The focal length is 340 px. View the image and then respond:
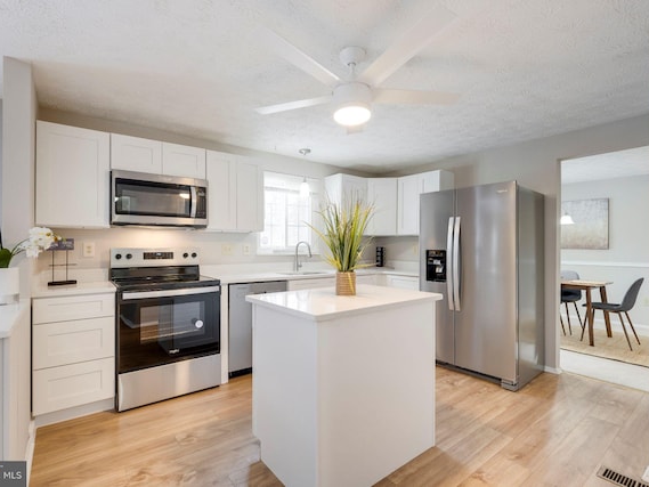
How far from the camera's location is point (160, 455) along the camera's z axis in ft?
6.56

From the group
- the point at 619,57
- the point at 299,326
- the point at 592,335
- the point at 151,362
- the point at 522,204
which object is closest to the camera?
the point at 299,326

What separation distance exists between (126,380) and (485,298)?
3073 millimetres

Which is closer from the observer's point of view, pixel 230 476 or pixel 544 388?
pixel 230 476

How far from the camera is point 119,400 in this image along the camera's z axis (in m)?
2.49

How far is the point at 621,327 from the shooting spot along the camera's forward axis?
5.15 metres

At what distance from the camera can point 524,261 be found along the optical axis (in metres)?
3.13

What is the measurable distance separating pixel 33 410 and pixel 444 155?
4.56 metres

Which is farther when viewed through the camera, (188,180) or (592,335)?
(592,335)

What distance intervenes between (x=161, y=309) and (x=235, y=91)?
177cm

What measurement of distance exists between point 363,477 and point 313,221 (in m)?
3.24

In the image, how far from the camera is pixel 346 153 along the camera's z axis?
4113 millimetres

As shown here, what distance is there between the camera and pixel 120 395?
2.49 metres

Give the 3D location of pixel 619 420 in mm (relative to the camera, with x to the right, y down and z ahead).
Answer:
(2106, 1263, 2526)

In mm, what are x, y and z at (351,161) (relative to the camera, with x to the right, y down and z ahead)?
(351, -1079, 4512)

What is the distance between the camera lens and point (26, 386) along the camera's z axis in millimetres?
2034

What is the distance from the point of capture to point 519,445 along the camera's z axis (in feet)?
7.17

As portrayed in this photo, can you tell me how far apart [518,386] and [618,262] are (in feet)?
12.4

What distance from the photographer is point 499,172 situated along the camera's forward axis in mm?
3964

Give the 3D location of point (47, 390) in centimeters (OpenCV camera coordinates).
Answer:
(-188, 100, 226)

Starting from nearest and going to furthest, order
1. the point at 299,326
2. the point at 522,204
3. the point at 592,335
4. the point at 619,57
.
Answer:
the point at 299,326
the point at 619,57
the point at 522,204
the point at 592,335

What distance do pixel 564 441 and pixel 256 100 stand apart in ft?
10.3

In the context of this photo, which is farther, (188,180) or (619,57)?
(188,180)
